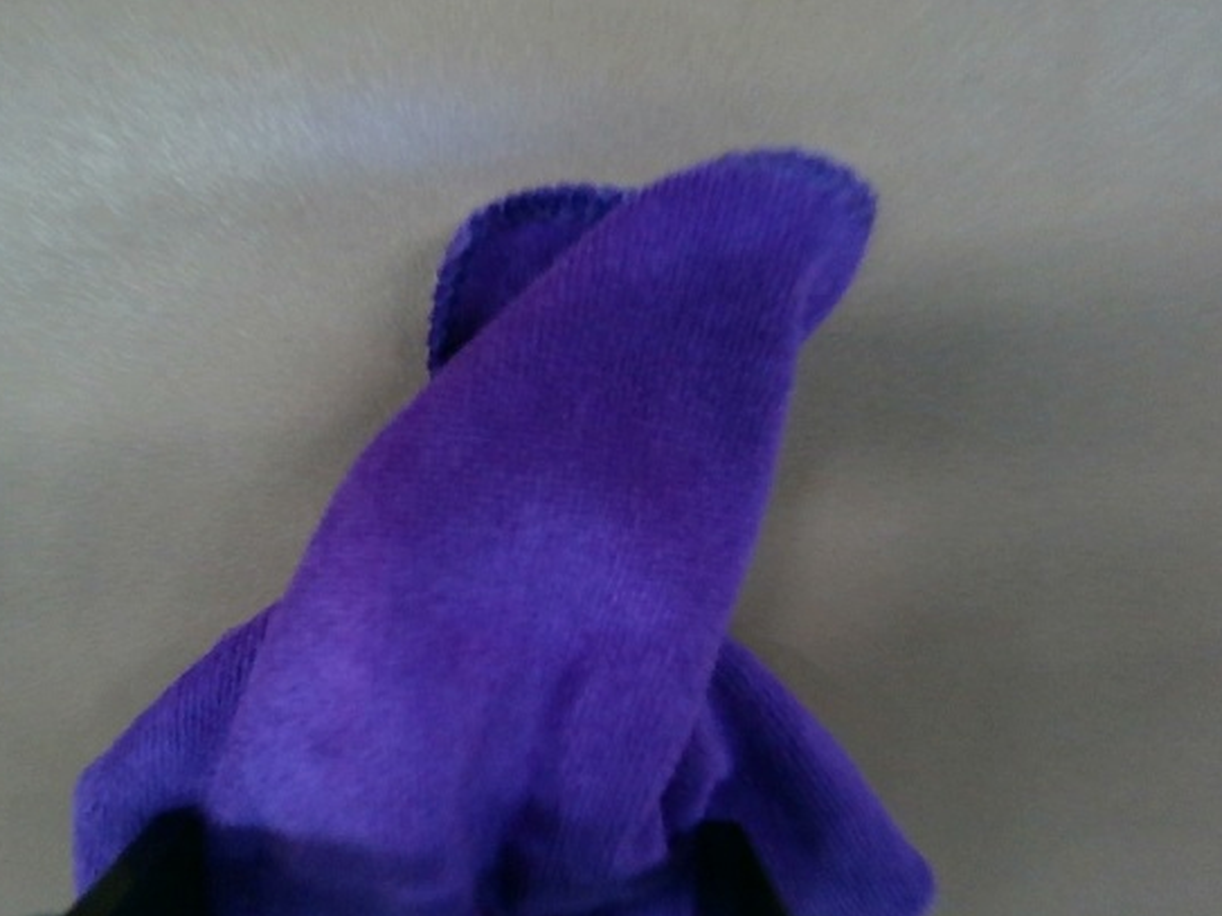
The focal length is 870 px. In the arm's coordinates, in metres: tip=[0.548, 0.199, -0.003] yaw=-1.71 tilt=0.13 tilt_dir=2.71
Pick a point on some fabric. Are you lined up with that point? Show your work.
Fabric: at (448, 903)
Spot straight below the gripper: (456, 840)
Gap right in the image ≈ 0.002 m
Gap up in the image ≈ 0.013 m, after correcting for the viewing angle (in raw pixels, the point is below the landing spot)
Image right, in the arm's axes = (cos(yaw), sin(yaw)) = (cos(-1.71), sin(-1.71)) = (-0.139, -0.990)
Image up, in the arm's axes = (-sin(yaw), cos(yaw)) = (0.990, -0.139)
Move = gap right × image right + gap up × image up = 0.002 × (-0.139, -0.990) + 0.013 × (0.990, -0.139) = (0.013, -0.004) m
Goal = tip + move = (0.548, 0.199) + (0.013, -0.004) = (0.561, 0.195) m
Distance to move = √(0.013² + (-0.004)²) = 0.014 m
Lined up (within 0.02 m)? 0.014 < 0.02, so yes
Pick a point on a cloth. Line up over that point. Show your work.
Cloth: at (574, 613)
Spot straight below the gripper: (456, 840)
Gap right in the image ≈ 0.020 m
Gap up in the image ≈ 0.056 m
Image right, in the arm's axes = (cos(yaw), sin(yaw)) = (cos(-1.71), sin(-1.71)) = (-0.139, -0.990)
Image up, in the arm's axes = (-sin(yaw), cos(yaw)) = (0.990, -0.139)
Move = gap right × image right + gap up × image up = 0.020 × (-0.139, -0.990) + 0.056 × (0.990, -0.139) = (0.053, -0.028) m
Goal = tip + move = (0.548, 0.199) + (0.053, -0.028) = (0.601, 0.171) m
Distance to move = √(0.053² + (-0.028)²) = 0.060 m
Already lined up (within 0.02 m)? 0.060 ≥ 0.02, so no
